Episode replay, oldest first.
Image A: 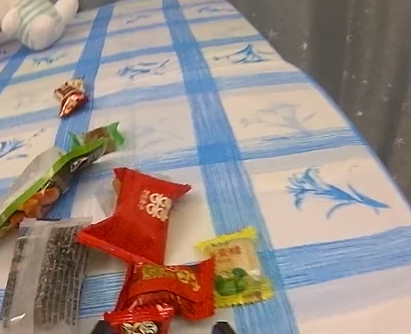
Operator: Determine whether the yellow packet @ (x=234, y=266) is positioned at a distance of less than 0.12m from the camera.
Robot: No.
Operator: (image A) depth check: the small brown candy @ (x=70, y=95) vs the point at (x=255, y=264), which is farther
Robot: The small brown candy @ (x=70, y=95).
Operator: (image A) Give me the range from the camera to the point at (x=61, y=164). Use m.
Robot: 0.250m.
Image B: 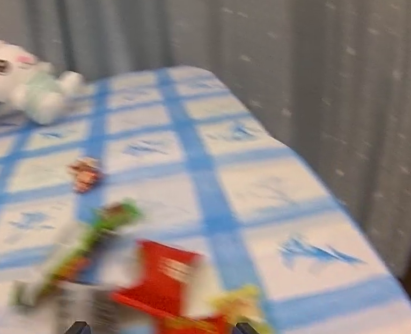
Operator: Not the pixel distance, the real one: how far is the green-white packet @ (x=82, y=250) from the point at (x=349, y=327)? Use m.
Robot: 0.198m.
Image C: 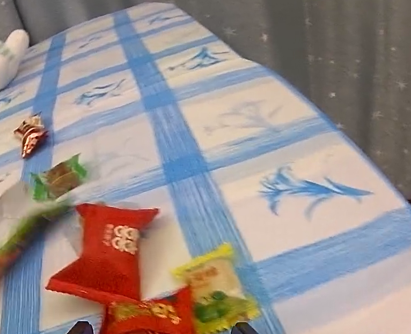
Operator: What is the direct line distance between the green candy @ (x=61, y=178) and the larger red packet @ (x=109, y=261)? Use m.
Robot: 0.110m.
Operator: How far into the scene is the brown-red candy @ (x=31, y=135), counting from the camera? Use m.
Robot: 0.345m.
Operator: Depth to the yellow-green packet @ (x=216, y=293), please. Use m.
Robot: 0.173m.
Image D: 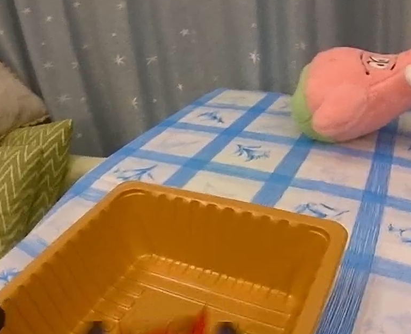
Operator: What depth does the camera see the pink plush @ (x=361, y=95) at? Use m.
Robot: 0.492m.
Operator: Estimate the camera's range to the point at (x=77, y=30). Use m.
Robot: 1.036m.
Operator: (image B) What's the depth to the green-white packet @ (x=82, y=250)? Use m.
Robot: 0.286m.
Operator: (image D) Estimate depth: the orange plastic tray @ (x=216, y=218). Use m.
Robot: 0.340m.
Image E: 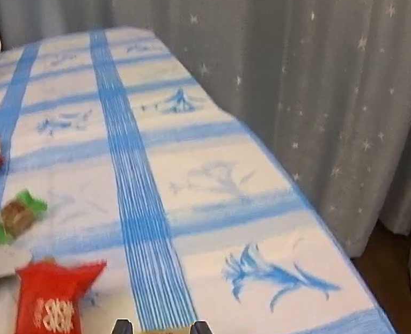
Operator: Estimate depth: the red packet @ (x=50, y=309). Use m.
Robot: 0.162m.
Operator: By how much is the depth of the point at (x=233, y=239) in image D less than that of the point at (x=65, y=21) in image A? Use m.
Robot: 0.204m.
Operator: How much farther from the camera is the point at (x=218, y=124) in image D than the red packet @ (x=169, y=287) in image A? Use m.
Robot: 0.484m.
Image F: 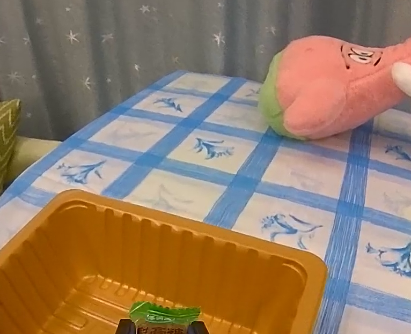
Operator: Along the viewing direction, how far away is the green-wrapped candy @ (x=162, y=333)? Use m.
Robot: 0.123m.
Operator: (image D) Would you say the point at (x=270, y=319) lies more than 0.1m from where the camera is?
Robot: Yes.
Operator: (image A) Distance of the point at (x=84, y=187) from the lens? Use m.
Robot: 0.270m.
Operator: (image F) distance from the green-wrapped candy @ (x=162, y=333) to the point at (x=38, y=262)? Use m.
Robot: 0.189m.
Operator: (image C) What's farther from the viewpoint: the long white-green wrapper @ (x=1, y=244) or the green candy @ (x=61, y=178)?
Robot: The green candy.
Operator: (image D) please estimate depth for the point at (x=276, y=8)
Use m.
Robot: 0.755m.
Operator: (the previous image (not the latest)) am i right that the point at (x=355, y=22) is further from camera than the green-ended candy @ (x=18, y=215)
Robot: Yes.
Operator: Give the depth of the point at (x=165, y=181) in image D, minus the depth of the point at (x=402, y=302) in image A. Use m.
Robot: 0.324m.
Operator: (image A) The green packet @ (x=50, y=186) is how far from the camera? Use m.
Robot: 0.241m.
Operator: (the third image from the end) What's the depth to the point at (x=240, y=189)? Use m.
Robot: 0.468m.
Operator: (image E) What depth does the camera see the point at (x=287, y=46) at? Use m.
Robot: 0.943m.
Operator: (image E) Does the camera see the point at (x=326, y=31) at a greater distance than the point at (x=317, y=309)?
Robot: Yes.
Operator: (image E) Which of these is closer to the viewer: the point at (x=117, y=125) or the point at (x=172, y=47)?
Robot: The point at (x=117, y=125).
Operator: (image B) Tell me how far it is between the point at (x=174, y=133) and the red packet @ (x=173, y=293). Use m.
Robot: 0.286m.
